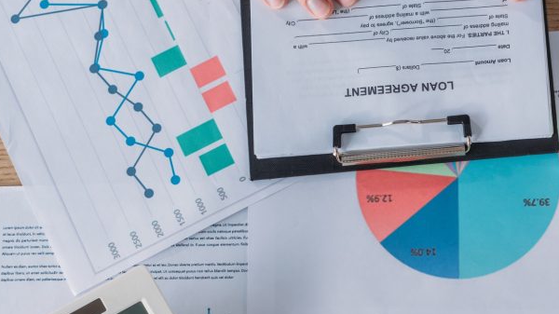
**Estimate how far the clipboard metal clip at pixel column 402, row 149 lies from the clipboard at pixel column 382, row 154 in the physical scene. Tell me briefly.**
Straight line: 1.5 cm.

**Does the clipboard fall at a range of less than 140 cm from the camera? (Y/N)**
Y

**Need depth of the clipboard metal clip from the camera. Tell me briefly.**
Roughly 76.9 cm from the viewpoint.

**Let me know the depth of the point at column 116, row 201. Tell me briefly.**
78.4 cm, roughly.

